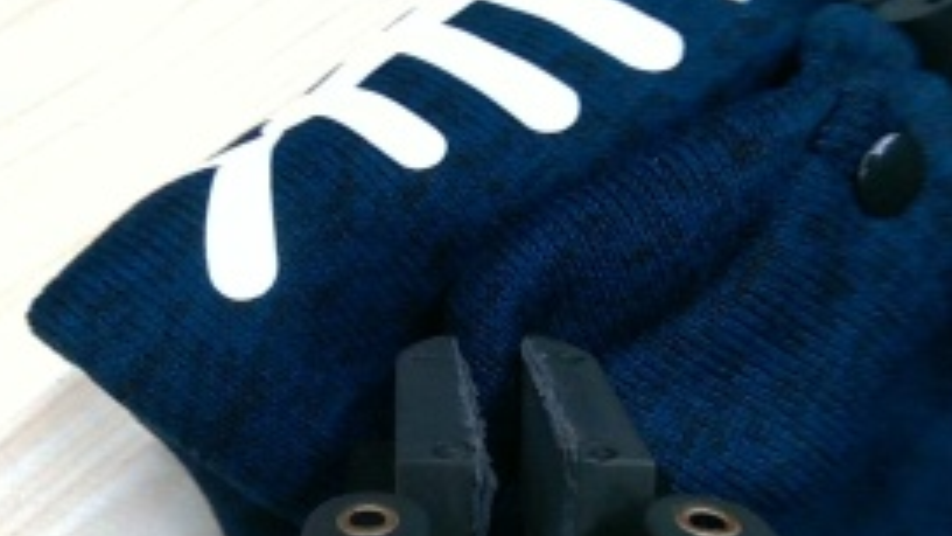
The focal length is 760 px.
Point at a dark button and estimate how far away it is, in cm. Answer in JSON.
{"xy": [894, 166], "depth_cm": 11.9}
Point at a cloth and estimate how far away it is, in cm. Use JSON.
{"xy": [890, 373], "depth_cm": 11.5}
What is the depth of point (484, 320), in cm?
10.5
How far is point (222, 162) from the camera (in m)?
0.113
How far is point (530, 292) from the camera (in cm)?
10.6
